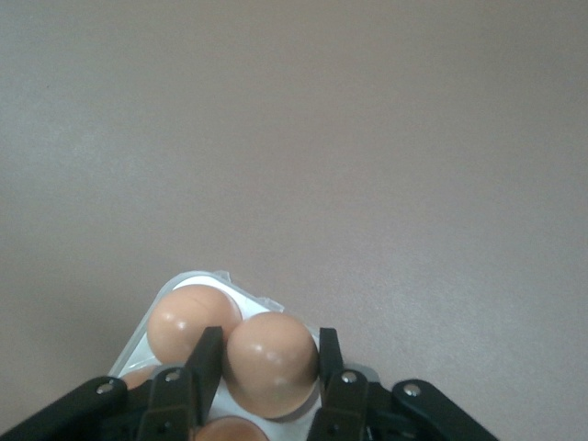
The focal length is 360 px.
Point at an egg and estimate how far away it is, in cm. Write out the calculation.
Position in the image: (190, 308)
Edge pixels: (148, 341), (232, 299)
Size in the image = √((232 - 148)² + (341 - 299)²) = 94 px
Physical size ≈ 4.1 cm
Distance from the camera = focal length × physical size / size in the image = 360 × 4.1 / 94 = 15.7 cm
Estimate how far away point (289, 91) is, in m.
0.260
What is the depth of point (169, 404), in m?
0.103
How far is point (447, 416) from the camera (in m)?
0.098
